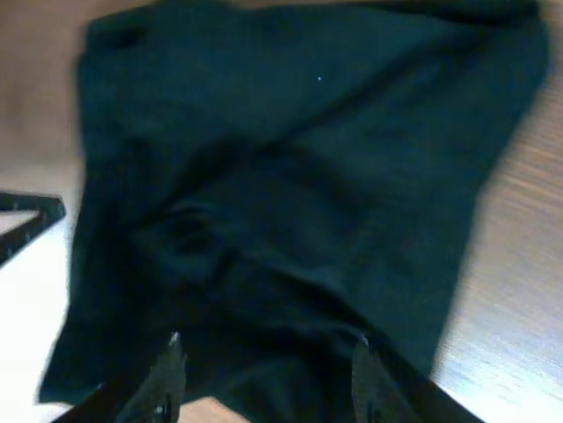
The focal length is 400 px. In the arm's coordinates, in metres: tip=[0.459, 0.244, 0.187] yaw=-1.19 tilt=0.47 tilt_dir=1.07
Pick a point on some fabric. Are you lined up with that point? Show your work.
Fabric: at (299, 129)
Where the gripper would land: (348, 243)
Offset right in the image ≈ -0.034 m
Offset up in the image ≈ 0.076 m
Image right, in the arm's axes = (cos(yaw), sin(yaw)) = (cos(-1.19), sin(-1.19)) = (0.372, -0.928)
Image up, in the arm's axes = (-sin(yaw), cos(yaw)) = (0.928, 0.372)
Move = offset right * image right + offset up * image up = -0.034 * (0.372, -0.928) + 0.076 * (0.928, 0.372) = (0.058, 0.060) m
New position = tip + move = (0.459, 0.244) + (0.058, 0.060) = (0.517, 0.304) m
Distance to move = sqrt(0.058^2 + 0.060^2) = 0.083 m
Lined up (within 0.02 m)? 0.083 >= 0.02, so no
